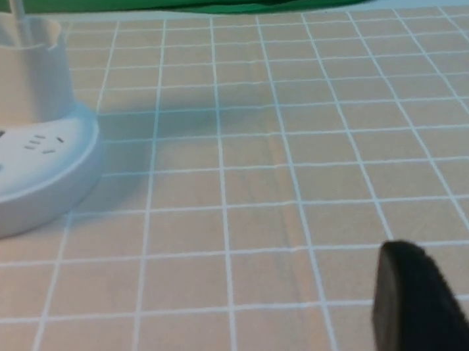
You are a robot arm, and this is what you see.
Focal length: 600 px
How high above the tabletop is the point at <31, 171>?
3.0 centimetres
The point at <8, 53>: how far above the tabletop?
8.0 centimetres
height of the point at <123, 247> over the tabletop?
0.0 centimetres
